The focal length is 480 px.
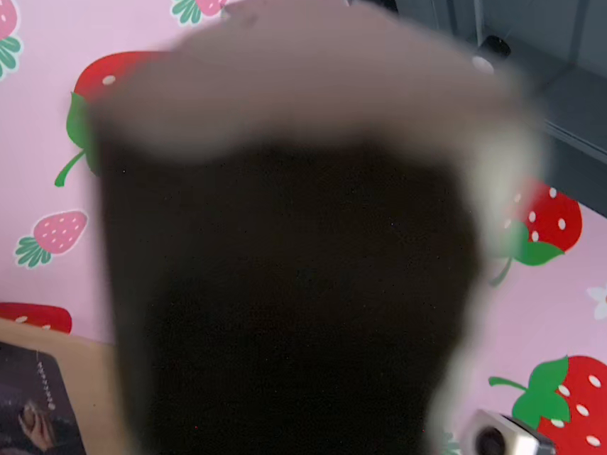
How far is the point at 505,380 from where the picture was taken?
0.744 m

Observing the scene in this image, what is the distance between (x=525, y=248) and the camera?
0.781 m

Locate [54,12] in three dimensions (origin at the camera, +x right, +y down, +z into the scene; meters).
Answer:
(-0.249, -0.200, 0.460)

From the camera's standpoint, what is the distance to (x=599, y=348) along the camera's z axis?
27.86 inches

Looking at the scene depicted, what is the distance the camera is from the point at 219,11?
59.6cm

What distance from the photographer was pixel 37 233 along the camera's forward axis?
0.579 meters

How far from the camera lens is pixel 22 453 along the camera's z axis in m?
0.284

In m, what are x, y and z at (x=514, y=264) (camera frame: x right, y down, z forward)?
(0.332, 0.056, 0.781)

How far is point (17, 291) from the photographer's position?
602 mm

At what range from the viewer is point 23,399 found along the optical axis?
31.4cm

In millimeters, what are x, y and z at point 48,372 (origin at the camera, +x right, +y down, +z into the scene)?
(-194, 102, 351)

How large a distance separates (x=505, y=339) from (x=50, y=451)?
659 mm

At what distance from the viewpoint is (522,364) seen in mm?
742

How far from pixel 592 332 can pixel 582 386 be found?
0.073 meters
